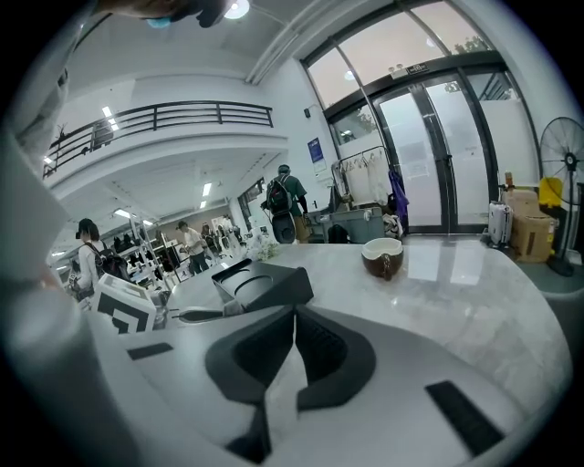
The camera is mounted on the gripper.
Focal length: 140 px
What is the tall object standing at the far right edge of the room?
a black standing fan
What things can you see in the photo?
cup, table, gripper, people, backpacks, glass doors, fan, cardboard boxes, suitcase, railing
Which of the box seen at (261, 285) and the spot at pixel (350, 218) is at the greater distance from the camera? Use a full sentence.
Measured from the camera, the farther of the box seen at (261, 285) and the spot at pixel (350, 218) is the spot at pixel (350, 218).
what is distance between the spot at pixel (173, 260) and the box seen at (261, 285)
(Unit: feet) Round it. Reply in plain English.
Straight-line distance, the spot at pixel (173, 260) to the box seen at (261, 285): 10 ft.
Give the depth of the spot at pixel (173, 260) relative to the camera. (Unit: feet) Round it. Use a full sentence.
The estimated depth of the spot at pixel (173, 260) from the camera is 7 ft.
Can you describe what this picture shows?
A wide-angle view from a gripper over a shiny marble-look table with a cup on it, in a bright two-level room with people in the background and glass doors on the right.
